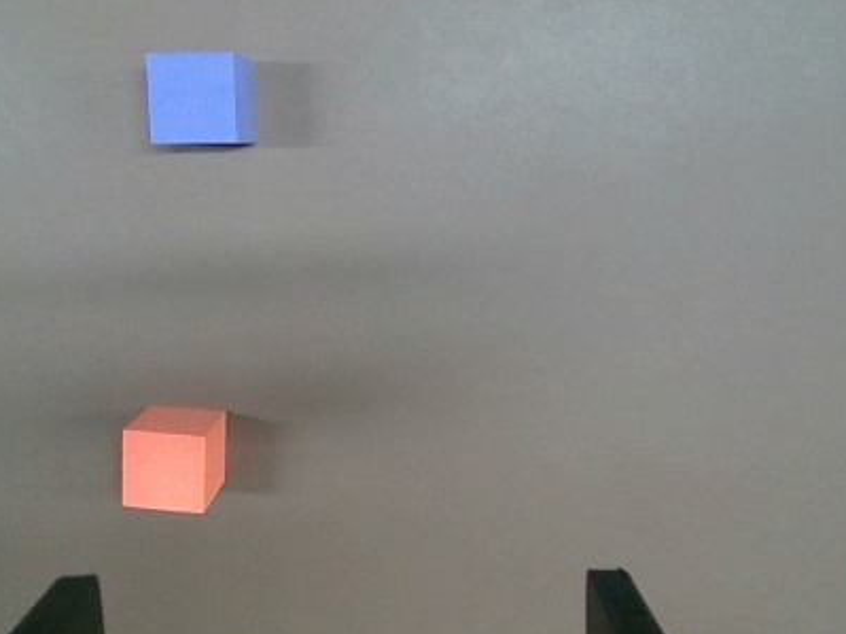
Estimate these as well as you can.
Q1. Would the orange block at pixel (170,444) be narrow enough for fingers opened to 4 cm? Reply YES or NO.
A1. NO

Q2. With respect to the blue block at pixel (204,92), what is the relative position of the orange block at pixel (170,444) along the camera's left/right, up/down and forward/back axes?
A2. 3.6 cm left, 24.4 cm down and 4.8 cm forward

Q3. Is the blue block at pixel (204,92) thinner than 20 cm in width? Reply YES or NO.
A3. YES

